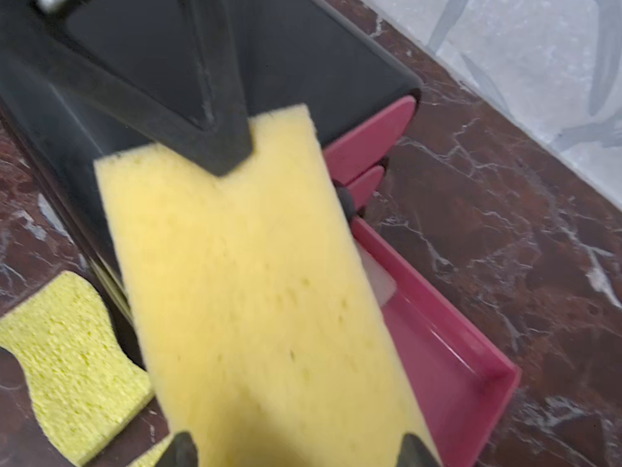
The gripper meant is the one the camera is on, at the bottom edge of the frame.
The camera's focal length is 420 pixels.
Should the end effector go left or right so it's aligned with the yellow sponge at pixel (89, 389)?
left
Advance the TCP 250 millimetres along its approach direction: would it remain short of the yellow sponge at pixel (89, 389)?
no
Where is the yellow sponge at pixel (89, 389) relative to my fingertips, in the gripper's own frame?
left: 135 millimetres, down: 131 millimetres and forward: 134 millimetres
